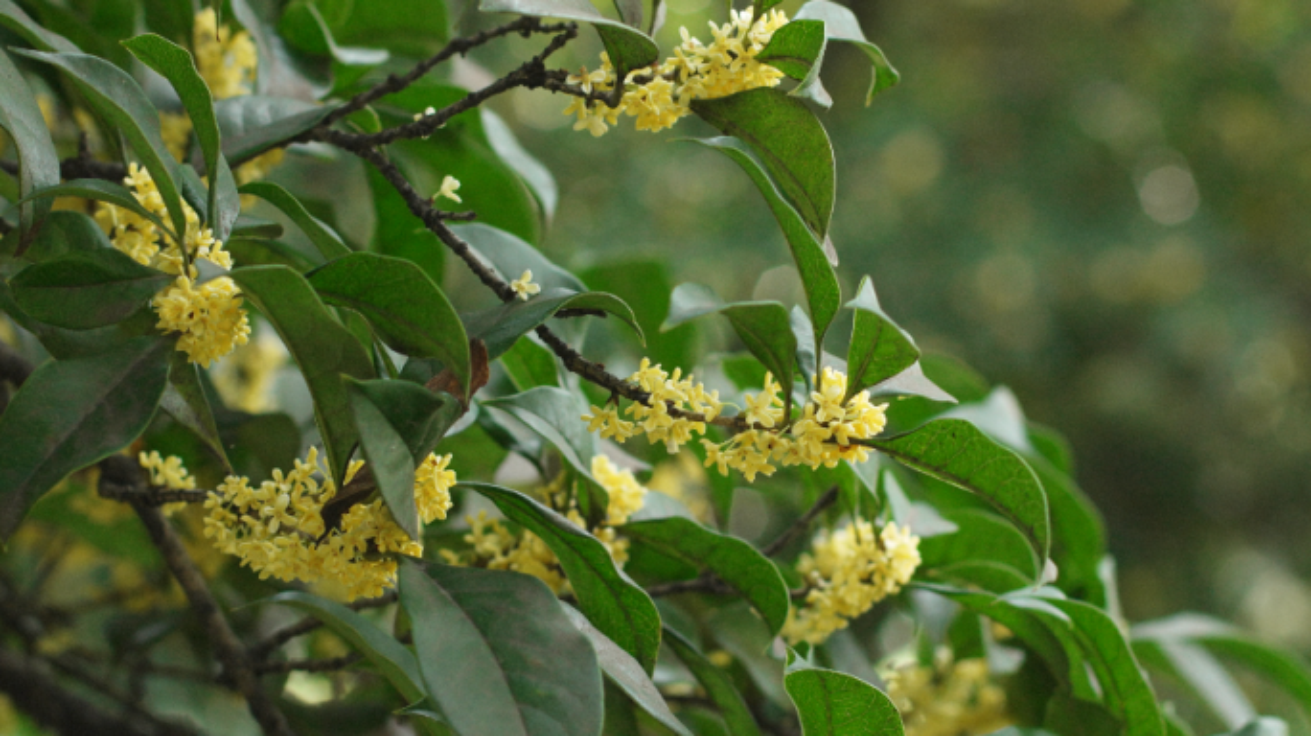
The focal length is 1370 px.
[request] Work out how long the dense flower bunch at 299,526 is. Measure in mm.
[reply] 59 millimeters
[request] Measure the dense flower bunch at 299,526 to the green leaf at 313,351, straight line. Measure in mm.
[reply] 48 millimeters
